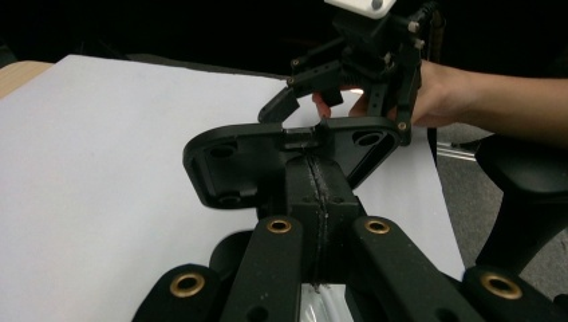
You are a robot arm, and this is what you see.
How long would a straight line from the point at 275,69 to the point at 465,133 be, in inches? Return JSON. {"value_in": 37.4}
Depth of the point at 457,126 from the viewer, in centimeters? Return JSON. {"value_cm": 138.4}
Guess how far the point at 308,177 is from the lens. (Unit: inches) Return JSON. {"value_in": 3.6}
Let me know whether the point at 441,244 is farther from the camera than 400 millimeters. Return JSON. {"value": false}
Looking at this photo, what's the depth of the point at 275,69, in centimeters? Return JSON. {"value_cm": 141.3}
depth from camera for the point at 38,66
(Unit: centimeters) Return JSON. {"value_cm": 44.1}
